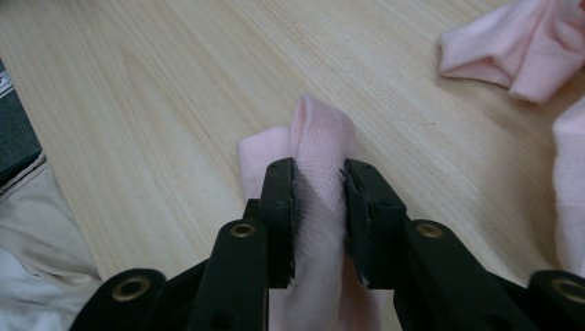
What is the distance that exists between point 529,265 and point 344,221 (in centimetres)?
8.1

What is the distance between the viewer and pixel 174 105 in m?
0.162

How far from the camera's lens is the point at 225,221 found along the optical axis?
0.138m

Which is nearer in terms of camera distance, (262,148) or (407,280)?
(407,280)

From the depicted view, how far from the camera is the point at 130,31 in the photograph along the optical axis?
0.602 ft

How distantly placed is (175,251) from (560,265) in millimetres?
157

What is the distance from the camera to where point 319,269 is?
0.291 feet

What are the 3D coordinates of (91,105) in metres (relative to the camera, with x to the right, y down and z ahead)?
(-0.116, -0.035, 0.172)

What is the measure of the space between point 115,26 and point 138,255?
14.3 cm

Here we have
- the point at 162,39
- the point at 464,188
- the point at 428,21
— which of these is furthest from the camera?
the point at 162,39

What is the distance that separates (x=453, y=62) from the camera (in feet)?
0.431

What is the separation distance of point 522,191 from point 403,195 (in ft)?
0.153

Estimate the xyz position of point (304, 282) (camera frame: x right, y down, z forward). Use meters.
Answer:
(0.004, 0.035, 0.090)

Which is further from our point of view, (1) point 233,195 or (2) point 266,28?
(2) point 266,28

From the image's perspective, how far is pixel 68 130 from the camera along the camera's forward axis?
17.0cm

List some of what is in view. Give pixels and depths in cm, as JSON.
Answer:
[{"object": "pink cloth", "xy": [318, 138], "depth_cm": 9.9}]

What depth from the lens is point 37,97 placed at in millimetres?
181

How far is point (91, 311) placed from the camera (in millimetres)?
50
